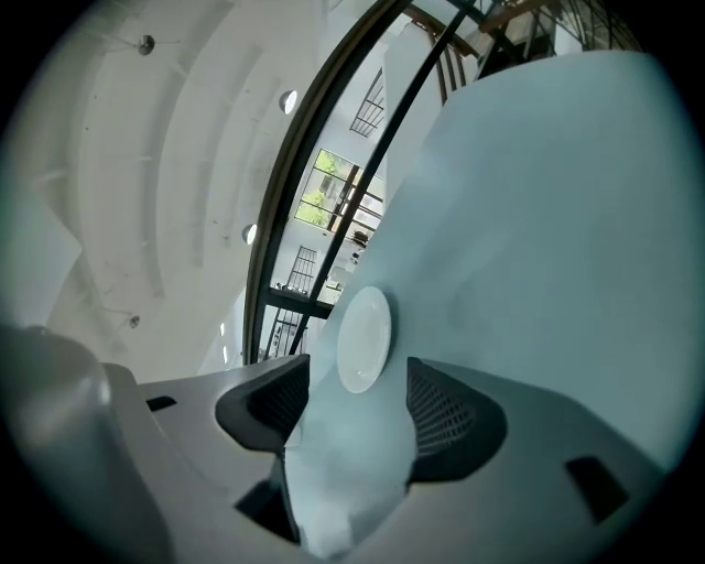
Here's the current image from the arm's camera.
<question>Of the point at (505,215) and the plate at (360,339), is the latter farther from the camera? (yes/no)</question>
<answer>yes</answer>
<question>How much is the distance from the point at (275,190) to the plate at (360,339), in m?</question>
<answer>0.398 m</answer>
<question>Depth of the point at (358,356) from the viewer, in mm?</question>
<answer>241 mm</answer>
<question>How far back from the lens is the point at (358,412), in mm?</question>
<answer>194 mm</answer>
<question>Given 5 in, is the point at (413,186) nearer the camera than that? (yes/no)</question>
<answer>no</answer>
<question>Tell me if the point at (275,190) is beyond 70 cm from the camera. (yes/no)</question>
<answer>no</answer>
